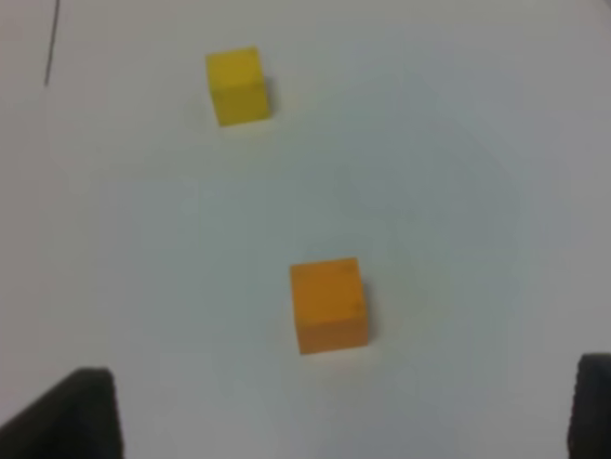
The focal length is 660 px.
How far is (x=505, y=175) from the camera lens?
40.5cm

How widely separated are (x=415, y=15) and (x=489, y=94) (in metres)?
0.100

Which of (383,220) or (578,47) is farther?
(578,47)

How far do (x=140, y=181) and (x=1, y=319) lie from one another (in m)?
0.114

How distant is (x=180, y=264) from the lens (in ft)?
1.246

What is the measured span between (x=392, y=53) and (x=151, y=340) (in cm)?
26.9

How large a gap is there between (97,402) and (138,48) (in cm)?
43.3

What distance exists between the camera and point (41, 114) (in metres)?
0.461

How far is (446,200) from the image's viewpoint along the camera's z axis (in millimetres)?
396

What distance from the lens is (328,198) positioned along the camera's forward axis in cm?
40.2

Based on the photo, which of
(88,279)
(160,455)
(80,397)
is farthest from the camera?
(88,279)

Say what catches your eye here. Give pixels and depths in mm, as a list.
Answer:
- orange cube [329, 304]: 323 mm
- yellow cube [237, 86]: 421 mm

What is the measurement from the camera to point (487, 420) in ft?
1.037

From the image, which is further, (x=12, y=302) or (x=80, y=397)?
(x=12, y=302)

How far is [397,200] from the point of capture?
39.8 cm

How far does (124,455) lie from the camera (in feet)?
0.372

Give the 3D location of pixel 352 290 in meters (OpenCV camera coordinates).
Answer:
(0.023, 0.030, 0.326)

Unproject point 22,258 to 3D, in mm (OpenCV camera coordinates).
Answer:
(-164, 17, 389)
